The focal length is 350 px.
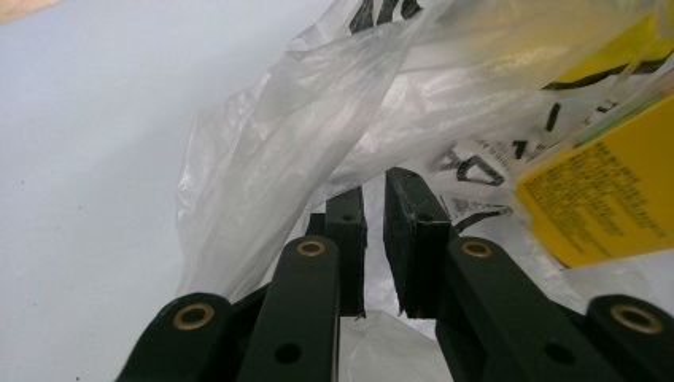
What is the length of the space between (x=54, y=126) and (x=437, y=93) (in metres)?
0.162

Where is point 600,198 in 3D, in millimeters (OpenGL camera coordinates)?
(85, -2, -111)

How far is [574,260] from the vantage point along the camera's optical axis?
131 millimetres

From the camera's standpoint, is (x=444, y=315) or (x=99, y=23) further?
(x=99, y=23)

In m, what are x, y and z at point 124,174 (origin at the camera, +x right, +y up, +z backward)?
(-0.091, 0.007, -0.148)

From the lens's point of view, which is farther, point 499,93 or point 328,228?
point 499,93

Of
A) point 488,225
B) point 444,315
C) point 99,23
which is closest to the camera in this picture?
point 444,315

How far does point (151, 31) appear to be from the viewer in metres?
0.176

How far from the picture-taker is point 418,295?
0.079m

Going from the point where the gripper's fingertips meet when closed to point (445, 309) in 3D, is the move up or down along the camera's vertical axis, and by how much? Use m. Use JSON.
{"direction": "down", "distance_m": 0.023}

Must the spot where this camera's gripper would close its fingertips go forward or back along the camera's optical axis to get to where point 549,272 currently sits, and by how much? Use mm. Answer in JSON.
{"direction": "forward", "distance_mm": 26}

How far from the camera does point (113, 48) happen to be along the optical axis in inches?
6.65

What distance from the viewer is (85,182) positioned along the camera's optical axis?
0.144 metres

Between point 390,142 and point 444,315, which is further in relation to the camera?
point 390,142

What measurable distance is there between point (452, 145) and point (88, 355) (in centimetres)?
15.0

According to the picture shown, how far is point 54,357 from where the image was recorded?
0.121 metres

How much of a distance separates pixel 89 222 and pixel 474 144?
15.2cm

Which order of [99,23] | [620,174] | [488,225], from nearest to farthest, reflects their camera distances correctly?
1. [620,174]
2. [488,225]
3. [99,23]

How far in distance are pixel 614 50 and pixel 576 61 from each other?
0.014 m

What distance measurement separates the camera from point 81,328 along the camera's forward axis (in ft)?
0.411

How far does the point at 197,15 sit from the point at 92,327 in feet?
0.515

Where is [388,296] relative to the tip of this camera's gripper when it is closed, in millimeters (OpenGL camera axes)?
(10, -38, -19)

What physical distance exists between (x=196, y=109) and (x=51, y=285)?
0.302 ft

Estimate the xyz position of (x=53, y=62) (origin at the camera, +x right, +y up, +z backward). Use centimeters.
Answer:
(-13.4, 6.0, -16.1)

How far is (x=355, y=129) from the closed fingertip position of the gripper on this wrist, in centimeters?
2.2

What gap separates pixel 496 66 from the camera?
4.67 inches

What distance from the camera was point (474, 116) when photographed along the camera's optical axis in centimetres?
11.5
